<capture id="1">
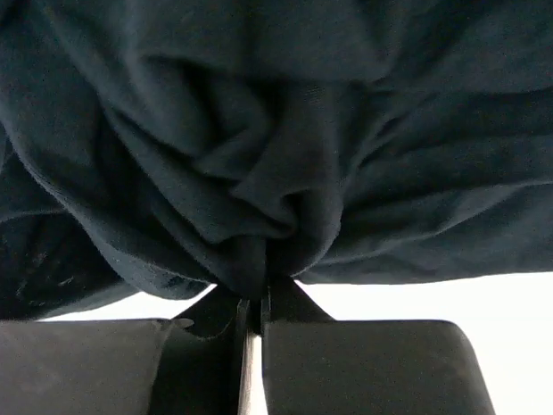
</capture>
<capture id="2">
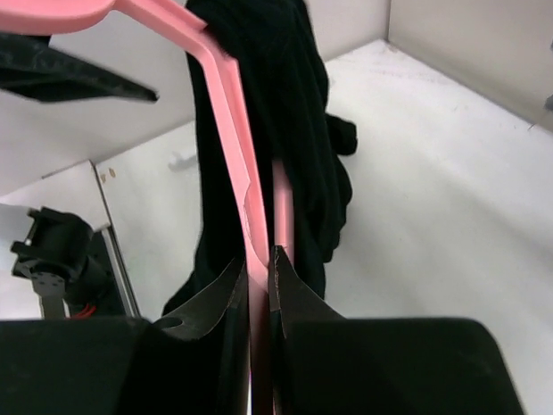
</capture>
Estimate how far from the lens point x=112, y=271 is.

Relative to the camera, point x=112, y=271 sits at a depth of 527 mm.

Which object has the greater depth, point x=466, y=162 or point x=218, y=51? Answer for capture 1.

Looking at point x=466, y=162 and point x=218, y=51, the one further back is point x=466, y=162.

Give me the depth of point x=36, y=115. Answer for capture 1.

Point x=36, y=115 has a depth from the camera of 94 mm.

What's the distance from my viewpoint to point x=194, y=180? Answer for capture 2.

The camera is separated from point x=194, y=180 by 624 mm.

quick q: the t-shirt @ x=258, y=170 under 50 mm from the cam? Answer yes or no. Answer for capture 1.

no

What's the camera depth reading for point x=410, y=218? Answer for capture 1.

Point x=410, y=218 has a depth from the camera of 130 mm.

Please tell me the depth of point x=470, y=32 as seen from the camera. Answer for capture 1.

The depth of point x=470, y=32 is 99 mm.

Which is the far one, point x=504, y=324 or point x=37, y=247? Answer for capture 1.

Looking at point x=504, y=324 and point x=37, y=247, the one further back is point x=504, y=324.

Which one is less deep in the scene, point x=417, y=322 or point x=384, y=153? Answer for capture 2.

From the camera's viewpoint, the closer of point x=417, y=322 and point x=384, y=153 is point x=417, y=322.

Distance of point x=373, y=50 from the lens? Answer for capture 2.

Seen from the camera, point x=373, y=50 lies at a depth of 801 mm.

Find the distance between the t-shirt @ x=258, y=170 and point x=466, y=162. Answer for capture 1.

The Euclidean distance from the t-shirt @ x=258, y=170 to point x=466, y=162 measures 76 mm.

